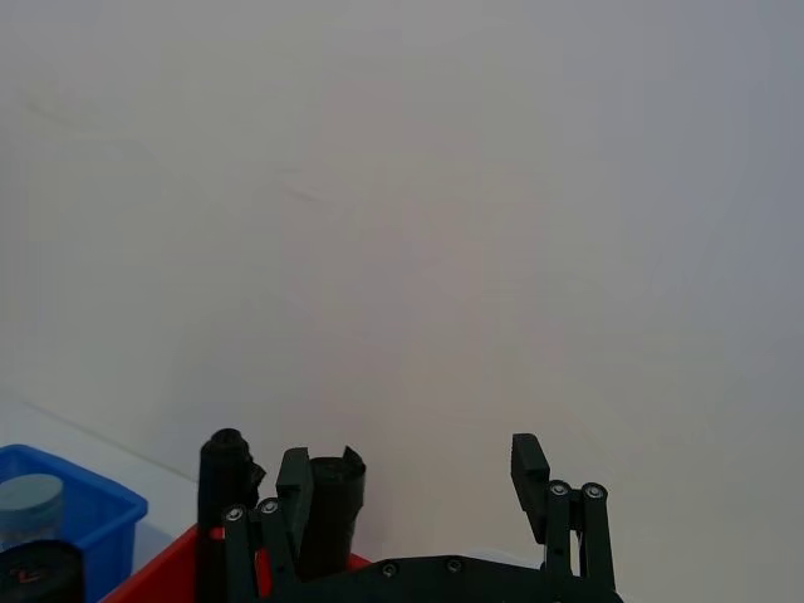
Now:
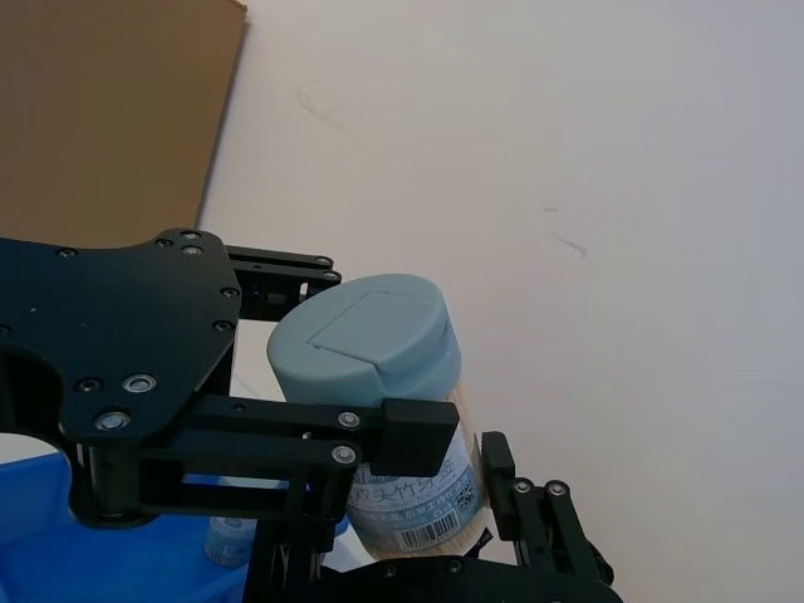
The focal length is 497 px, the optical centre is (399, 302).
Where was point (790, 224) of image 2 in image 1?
[454, 142]
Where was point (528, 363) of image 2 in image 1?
[296, 313]
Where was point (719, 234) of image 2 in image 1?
[409, 161]
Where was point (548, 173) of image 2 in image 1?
[271, 135]
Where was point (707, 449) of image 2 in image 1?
[443, 344]
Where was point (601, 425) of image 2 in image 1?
[364, 350]
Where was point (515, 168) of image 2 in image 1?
[243, 135]
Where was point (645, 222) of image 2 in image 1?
[355, 163]
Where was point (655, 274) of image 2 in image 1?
[372, 207]
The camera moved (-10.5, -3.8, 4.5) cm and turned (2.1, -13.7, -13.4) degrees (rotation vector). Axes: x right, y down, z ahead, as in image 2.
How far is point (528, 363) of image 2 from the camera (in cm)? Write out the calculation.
Same point in image 1: (296, 313)
Lens distortion: small
With the camera's turn undone = (296, 313) rotated by (-2.1, 13.7, 13.4) degrees = (413, 321)
Shift in x = 413 − 528 = -115 px
Pixels from centre = 413 − 399 = 14 px
Depth = (focal length × move right − pixels from centre × move ahead) / shift = (497 × (-10.5) − 14 × 4.5) / (-115) = (-5218.5 − 63) / (-115) = -5281.5 / (-115) = 45.9 cm
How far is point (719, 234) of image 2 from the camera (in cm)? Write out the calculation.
Same point in image 1: (409, 161)
Lens distortion: small
With the camera's turn undone = (409, 161) rotated by (-2.1, 13.7, 13.4) degrees = (561, 195)
Shift in x = 561 − 719 = -158 px
Pixels from centre = 561 − 399 = 162 px
Depth = (focal length × move right − pixels from centre × move ahead) / shift = (497 × (-10.5) − 162 × 4.5) / (-158) = (-5218.5 − 729) / (-158) = -5947.5 / (-158) = 37.6 cm
